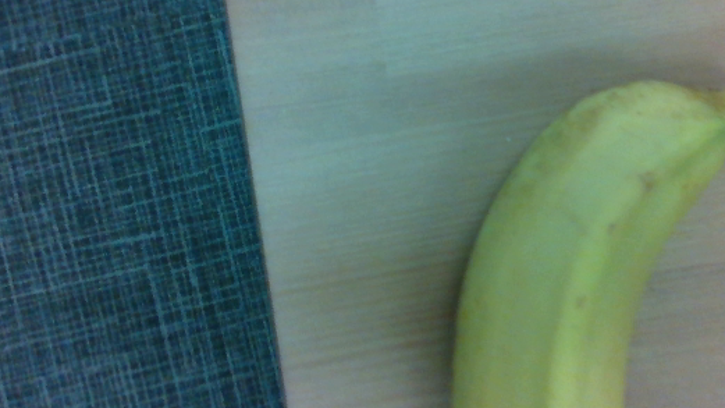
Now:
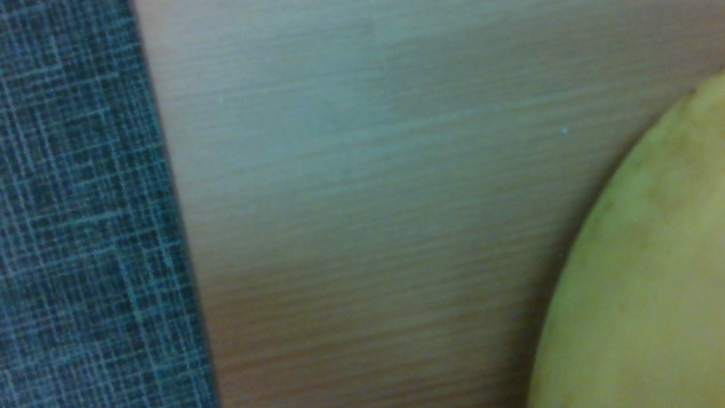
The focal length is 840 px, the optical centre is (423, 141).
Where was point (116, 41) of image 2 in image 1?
[160, 81]
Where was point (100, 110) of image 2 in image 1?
[142, 143]
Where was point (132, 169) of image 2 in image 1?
[167, 196]
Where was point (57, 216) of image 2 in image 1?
[97, 236]
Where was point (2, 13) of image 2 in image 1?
[61, 53]
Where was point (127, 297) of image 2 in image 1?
[155, 312]
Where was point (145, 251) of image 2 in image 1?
[174, 271]
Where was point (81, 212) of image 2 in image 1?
[119, 233]
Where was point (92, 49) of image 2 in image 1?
[139, 88]
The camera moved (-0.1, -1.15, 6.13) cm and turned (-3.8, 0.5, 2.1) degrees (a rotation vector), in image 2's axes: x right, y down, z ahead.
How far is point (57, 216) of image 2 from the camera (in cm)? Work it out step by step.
Same point in image 1: (97, 236)
Lens distortion: small
With the camera's turn undone = (97, 236) rotated by (3.8, -0.5, -2.1) degrees = (93, 192)
Disparity in x = 93 − 57 = 36 px
Pixels from centre = 93 − 423 = -330 px
Depth = (focal length × move right − pixels from centre × move ahead) ÷ disparity = (840 × (-0.1) − (-330) × 6.13) ÷ 36 = (-84 − (-2022.9)) ÷ 36 = 1938.9 ÷ 36 = 53.9 cm
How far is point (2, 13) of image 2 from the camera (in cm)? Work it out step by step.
Same point in image 1: (61, 53)
Lens distortion: small
With the camera's turn undone = (61, 53) rotated by (3.8, -0.5, -2.1) degrees = (45, 9)
Disparity in x = 45 − 2 = 43 px
Pixels from centre = 45 − 423 = -378 px
Depth = (focal length × move right − pixels from centre × move ahead) ÷ disparity = (840 × (-0.1) − (-378) × 6.13) ÷ 43 = (-84 − (-2317.14)) ÷ 43 = 2233.14 ÷ 43 = 51.9 cm
